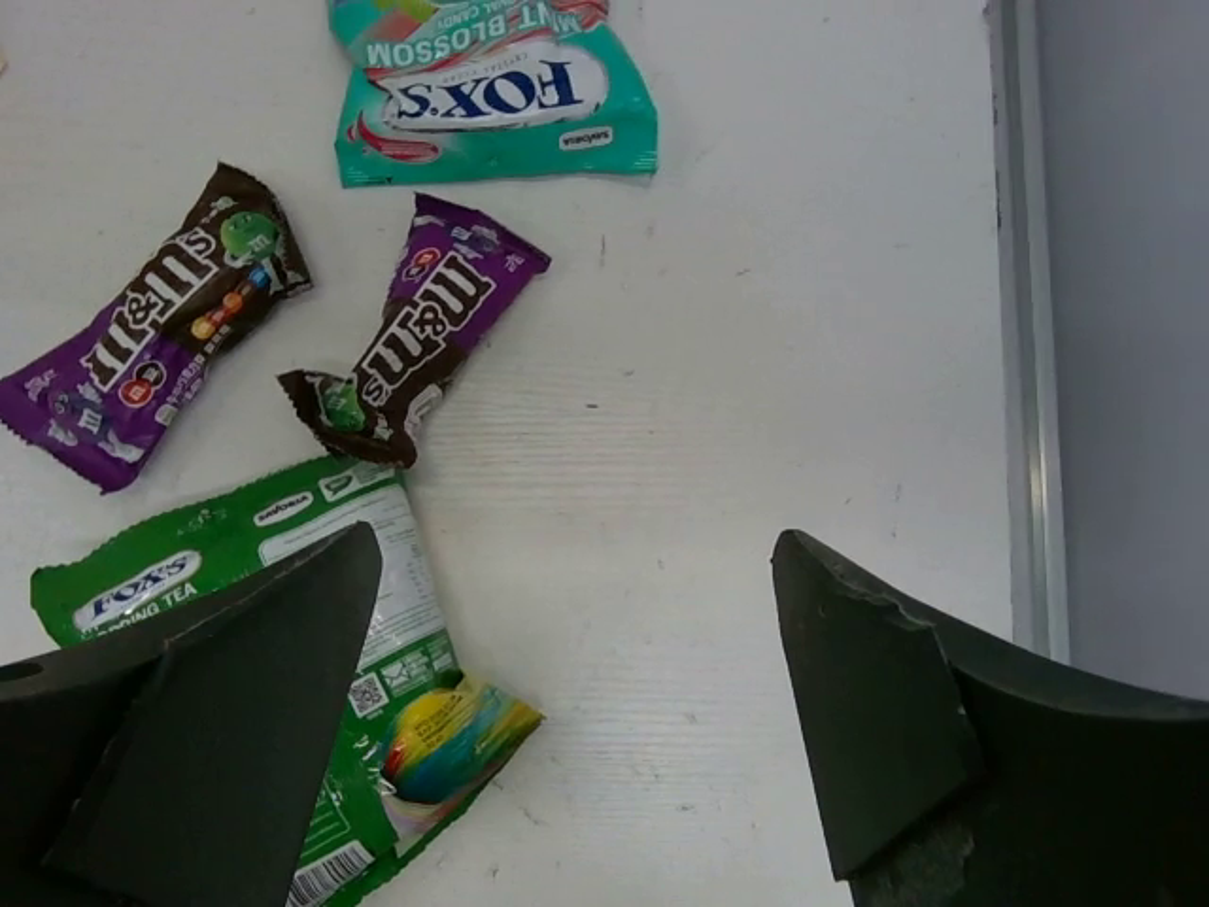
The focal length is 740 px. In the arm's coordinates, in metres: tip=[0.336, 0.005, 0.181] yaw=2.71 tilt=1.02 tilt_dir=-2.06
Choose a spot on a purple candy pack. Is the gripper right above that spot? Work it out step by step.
Purple candy pack: pixel (99, 401)
Going straight down, the gripper lands at: (557, 555)
Error right in the image: about -0.176 m
Error up in the image: about 0.057 m
Image right, in the arm's axes = (cos(yaw), sin(yaw)) = (cos(2.71), sin(2.71)) = (-0.908, 0.418)
Image up, in the arm's axes = (-sin(yaw), cos(yaw)) = (-0.418, -0.908)
Move = error right * image right + error up * image up = -0.176 * (-0.908, 0.418) + 0.057 * (-0.418, -0.908) = (0.136, -0.125) m
Target = tip + move = (0.336, 0.005) + (0.136, -0.125) = (0.472, -0.120) m
Distance to move = sqrt(0.136^2 + (-0.125)^2) = 0.185 m
Lined up (within 0.02 m)? 0.185 >= 0.02, so no
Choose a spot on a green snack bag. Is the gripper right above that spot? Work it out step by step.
Green snack bag: pixel (425, 735)
Going straight down, the gripper lands at: (557, 555)
Error right in the image: about -0.046 m
Error up in the image: about -0.064 m
Image right, in the arm's axes = (cos(yaw), sin(yaw)) = (cos(2.71), sin(2.71)) = (-0.908, 0.418)
Image up, in the arm's axes = (-sin(yaw), cos(yaw)) = (-0.418, -0.908)
Move = error right * image right + error up * image up = -0.046 * (-0.908, 0.418) + (-0.064) * (-0.418, -0.908) = (0.069, 0.039) m
Target = tip + move = (0.336, 0.005) + (0.069, 0.039) = (0.405, 0.044) m
Distance to move = sqrt(0.069^2 + 0.039^2) = 0.079 m
Lined up (within 0.02 m)? 0.079 >= 0.02, so no
